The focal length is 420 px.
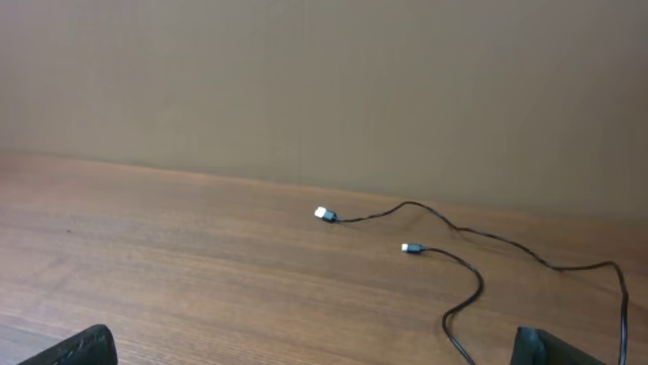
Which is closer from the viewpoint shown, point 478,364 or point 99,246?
point 478,364

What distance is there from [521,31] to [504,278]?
30.5 cm

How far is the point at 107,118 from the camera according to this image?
73.6 centimetres

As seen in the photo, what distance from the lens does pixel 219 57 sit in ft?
2.096

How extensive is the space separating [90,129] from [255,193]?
0.359m

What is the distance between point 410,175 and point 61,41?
0.622 metres

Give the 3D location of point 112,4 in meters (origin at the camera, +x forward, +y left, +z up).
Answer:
(0.652, 0.331, 0.278)

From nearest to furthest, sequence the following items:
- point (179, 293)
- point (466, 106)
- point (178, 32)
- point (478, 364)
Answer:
point (478, 364), point (179, 293), point (466, 106), point (178, 32)

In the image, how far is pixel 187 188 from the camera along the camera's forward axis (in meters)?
0.656

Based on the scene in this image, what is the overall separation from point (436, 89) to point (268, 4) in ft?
0.864

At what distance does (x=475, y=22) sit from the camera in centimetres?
53.2

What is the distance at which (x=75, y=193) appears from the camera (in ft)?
2.075

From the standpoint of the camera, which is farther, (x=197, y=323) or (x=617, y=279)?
(x=617, y=279)

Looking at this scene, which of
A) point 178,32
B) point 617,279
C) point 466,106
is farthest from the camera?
point 178,32

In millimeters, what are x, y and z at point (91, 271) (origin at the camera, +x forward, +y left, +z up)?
(443, 251, -97)

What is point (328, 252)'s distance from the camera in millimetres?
486

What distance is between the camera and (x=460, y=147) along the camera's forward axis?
59.6cm

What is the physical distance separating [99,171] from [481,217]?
0.627 metres

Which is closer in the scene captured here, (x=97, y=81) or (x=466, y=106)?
(x=466, y=106)

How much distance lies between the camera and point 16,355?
33.5cm

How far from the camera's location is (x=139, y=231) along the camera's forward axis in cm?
52.4

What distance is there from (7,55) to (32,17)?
0.337ft

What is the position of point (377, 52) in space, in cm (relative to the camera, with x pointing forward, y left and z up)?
(57.7, -7.3, 17.9)
